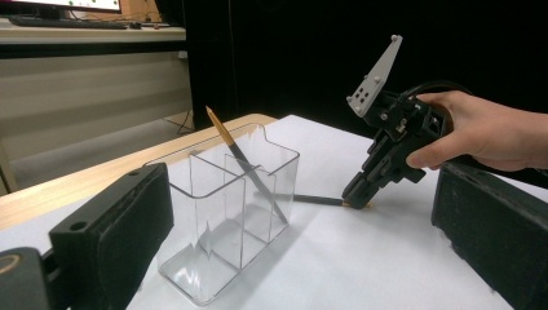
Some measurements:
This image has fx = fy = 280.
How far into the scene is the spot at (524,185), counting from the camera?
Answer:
Approx. 427 mm.
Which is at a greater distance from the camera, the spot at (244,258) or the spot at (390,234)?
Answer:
The spot at (390,234).
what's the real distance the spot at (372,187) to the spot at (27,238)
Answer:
Approx. 346 mm.
